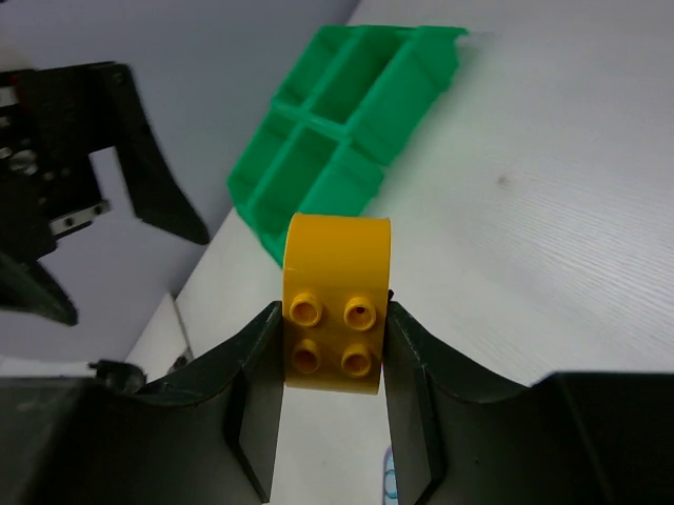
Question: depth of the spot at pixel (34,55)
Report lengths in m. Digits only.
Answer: 0.580

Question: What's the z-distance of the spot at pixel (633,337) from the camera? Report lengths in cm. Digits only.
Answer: 26.5

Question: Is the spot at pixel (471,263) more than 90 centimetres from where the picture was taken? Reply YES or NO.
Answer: NO.

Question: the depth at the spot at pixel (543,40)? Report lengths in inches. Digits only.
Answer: 16.1

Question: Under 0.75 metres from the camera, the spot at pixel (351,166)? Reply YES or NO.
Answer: YES.

